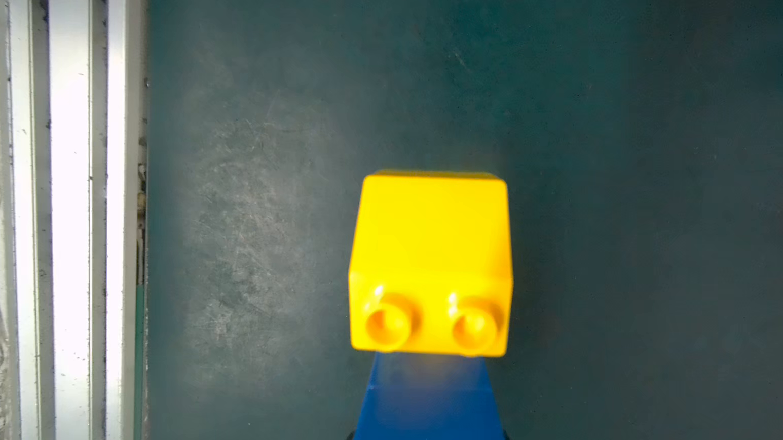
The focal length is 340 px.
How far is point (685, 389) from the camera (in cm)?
26.0
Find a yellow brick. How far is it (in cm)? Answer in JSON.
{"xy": [428, 265], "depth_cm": 7.9}
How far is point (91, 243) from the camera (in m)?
0.206
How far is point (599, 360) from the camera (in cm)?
25.0
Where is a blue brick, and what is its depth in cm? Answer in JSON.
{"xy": [428, 434], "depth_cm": 7.4}
